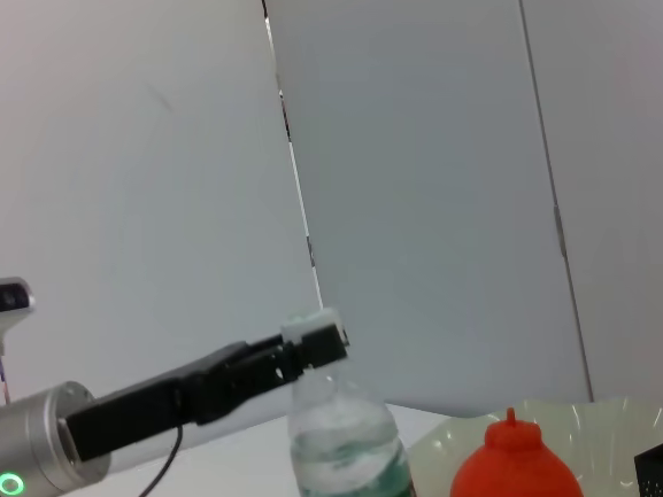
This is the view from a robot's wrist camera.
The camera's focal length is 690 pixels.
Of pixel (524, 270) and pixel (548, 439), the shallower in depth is pixel (548, 439).
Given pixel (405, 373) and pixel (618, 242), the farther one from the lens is pixel (405, 373).
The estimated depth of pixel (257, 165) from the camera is 931mm.
